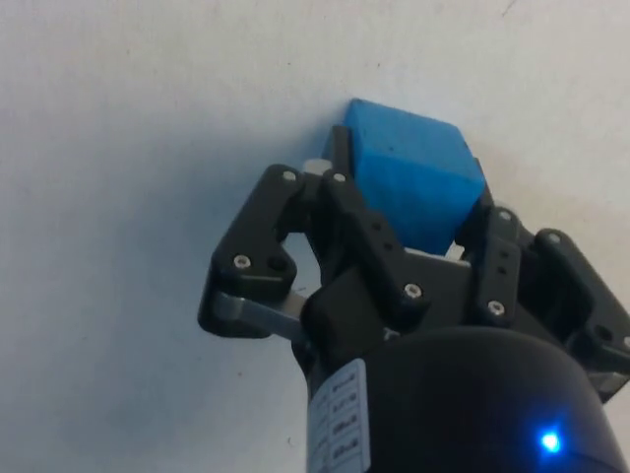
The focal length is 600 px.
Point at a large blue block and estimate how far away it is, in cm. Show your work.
Position in the image: (418, 174)
Endpoints: (354, 164), (476, 198)
Span in pixels = √((476 - 354)² + (198 - 164)²) = 127 px
True span ≈ 4.6 cm
Depth = focal length · true span / span in pixels = 600 · 4.6 / 127 = 21.7 cm
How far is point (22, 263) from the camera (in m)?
0.29
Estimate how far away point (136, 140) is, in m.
0.26
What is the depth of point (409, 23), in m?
0.23
